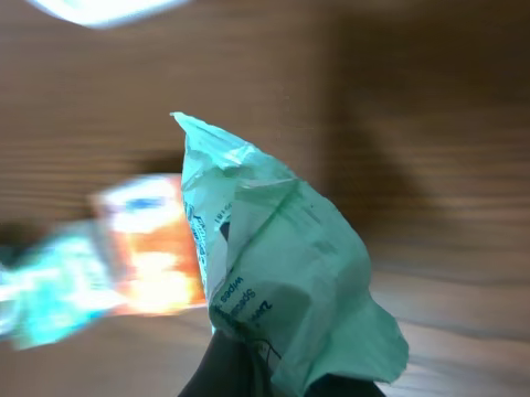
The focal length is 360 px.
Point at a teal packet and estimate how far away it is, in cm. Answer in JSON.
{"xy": [62, 274], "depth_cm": 20.9}
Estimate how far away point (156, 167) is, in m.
0.221
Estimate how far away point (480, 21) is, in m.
0.163
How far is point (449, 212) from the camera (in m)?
0.172
